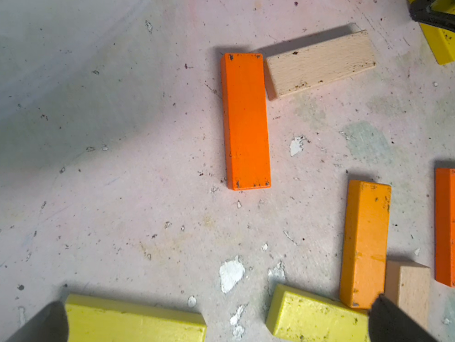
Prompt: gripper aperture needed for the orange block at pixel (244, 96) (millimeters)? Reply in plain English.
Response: The breadth of the orange block at pixel (244, 96) is about 30 millimeters.

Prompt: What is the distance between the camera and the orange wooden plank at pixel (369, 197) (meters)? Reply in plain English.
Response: From the viewpoint of this photo, the orange wooden plank at pixel (369, 197) is 0.230 meters away.

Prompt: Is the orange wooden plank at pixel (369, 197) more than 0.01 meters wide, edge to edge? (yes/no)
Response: Yes.

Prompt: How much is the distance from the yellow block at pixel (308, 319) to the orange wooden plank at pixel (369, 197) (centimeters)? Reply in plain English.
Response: Taking depth into account, the yellow block at pixel (308, 319) and the orange wooden plank at pixel (369, 197) are 9.2 centimeters apart.

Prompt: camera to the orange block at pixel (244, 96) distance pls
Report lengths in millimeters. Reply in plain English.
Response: Looking through the camera, the orange block at pixel (244, 96) is about 212 millimeters away.

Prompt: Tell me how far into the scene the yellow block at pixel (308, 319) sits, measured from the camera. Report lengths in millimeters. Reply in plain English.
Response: The camera is separated from the yellow block at pixel (308, 319) by 214 millimeters.

